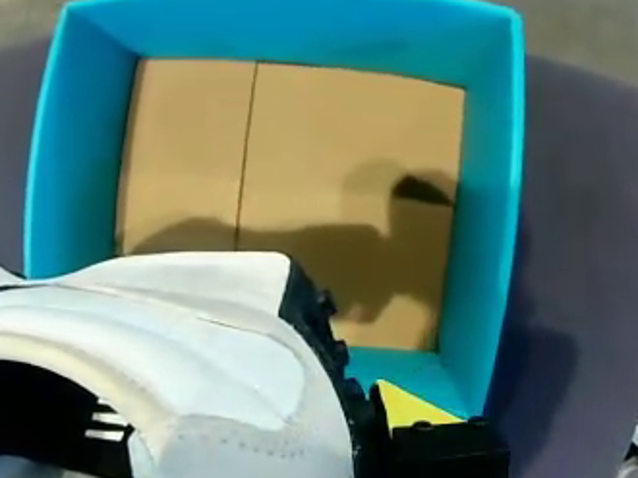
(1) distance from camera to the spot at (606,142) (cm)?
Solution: Looks like 36.3 cm.
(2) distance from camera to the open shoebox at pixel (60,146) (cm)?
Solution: Looks like 30.0 cm.
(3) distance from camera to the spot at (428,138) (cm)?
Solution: Looks like 37.5 cm.
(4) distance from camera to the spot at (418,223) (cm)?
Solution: Looks like 38.2 cm.
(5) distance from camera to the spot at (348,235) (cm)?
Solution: Looks like 38.9 cm.
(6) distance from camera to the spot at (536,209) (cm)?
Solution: Looks like 37.7 cm.
